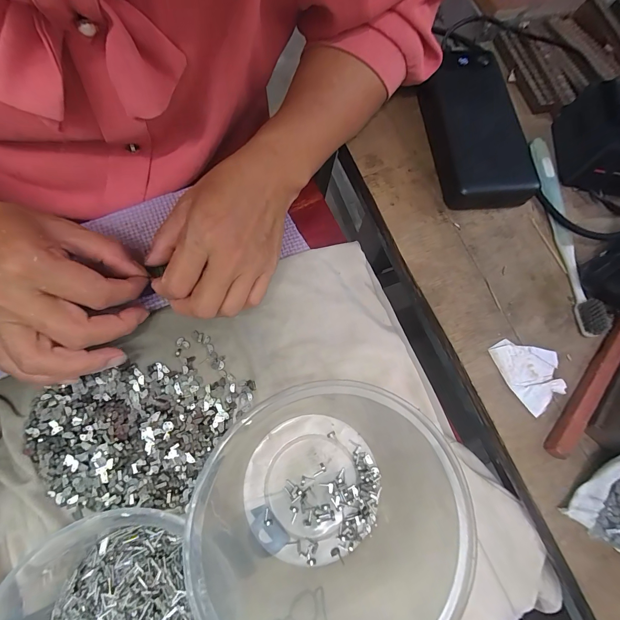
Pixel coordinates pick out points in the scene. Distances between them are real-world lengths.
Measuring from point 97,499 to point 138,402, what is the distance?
0.061 m

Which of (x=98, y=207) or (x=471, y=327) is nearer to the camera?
(x=471, y=327)

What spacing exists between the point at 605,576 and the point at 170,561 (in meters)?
0.271

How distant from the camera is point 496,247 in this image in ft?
0.900

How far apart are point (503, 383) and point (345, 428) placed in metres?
0.120

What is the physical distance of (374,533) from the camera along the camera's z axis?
0.760 feet

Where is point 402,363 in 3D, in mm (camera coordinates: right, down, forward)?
(71, 42, 257)

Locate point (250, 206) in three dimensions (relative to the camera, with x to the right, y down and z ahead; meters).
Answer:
(-0.040, -0.070, 0.224)

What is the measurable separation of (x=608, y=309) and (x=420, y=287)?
0.140 m

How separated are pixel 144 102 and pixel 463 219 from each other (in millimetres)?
251

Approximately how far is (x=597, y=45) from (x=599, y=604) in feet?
1.634

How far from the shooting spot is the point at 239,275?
22.4cm

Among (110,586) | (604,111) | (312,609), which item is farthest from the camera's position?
(604,111)

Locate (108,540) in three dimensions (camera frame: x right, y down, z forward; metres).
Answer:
(-0.122, 0.140, 0.201)

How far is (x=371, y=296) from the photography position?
280mm

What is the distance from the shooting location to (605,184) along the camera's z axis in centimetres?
28.8

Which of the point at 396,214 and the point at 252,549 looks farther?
the point at 396,214

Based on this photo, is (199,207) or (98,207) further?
(98,207)

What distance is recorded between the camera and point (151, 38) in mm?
195

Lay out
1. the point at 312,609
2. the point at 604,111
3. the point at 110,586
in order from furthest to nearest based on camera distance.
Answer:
the point at 604,111, the point at 312,609, the point at 110,586

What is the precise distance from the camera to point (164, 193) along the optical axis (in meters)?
0.295

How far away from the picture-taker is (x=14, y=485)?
0.200 m

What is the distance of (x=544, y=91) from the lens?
32.0 cm
